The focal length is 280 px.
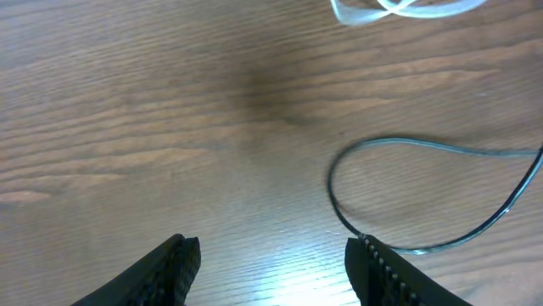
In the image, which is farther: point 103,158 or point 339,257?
point 103,158

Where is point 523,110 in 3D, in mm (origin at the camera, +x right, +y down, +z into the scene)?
(236, -41, 257)

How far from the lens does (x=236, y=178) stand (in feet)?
0.862

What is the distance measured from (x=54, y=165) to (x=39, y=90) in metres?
0.081

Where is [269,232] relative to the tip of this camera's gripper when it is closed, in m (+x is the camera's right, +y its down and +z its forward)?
(-0.003, 0.040, 0.161)

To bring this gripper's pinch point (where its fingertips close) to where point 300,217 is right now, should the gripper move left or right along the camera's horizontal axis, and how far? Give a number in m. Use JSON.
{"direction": "right", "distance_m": 0.026}

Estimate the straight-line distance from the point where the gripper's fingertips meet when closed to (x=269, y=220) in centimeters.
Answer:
16.4

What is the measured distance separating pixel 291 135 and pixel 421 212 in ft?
0.456

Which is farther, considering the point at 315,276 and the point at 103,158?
the point at 103,158

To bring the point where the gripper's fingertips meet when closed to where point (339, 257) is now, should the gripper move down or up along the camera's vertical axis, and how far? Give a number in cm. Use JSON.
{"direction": "down", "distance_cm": 6.1}

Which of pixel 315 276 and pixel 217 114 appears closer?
pixel 315 276

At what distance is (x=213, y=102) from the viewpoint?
27.2 centimetres

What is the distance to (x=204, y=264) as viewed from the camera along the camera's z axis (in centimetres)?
25.5

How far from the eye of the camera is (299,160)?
262 millimetres

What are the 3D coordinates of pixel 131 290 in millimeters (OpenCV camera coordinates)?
(-32, 31, 62)

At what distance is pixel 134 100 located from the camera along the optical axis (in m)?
0.276

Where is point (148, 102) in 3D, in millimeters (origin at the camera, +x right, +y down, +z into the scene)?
(-126, -51, 276)

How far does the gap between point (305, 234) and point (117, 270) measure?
0.180 m

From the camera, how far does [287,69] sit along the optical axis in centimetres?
27.3

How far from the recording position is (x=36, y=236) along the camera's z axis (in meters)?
0.266

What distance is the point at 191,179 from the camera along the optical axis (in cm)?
26.5

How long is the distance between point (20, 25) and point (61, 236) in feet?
0.746

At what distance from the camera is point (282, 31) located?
277mm

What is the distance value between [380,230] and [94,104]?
30.6 centimetres

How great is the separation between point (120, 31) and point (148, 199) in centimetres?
17.8
